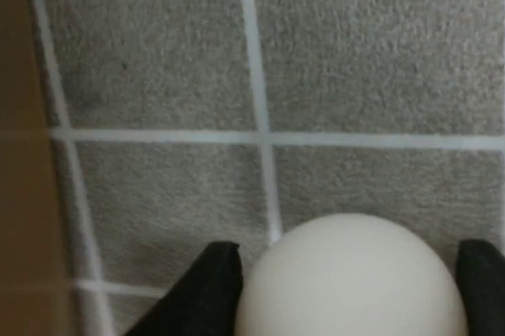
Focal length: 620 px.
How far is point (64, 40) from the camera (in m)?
0.134
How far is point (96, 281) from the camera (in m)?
0.152
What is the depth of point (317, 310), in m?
0.091
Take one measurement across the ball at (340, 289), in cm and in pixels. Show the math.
Physical span ≈ 3.5 cm
Endpoints: (243, 289), (457, 289)
Span in the image = 457 - 243 = 214 px
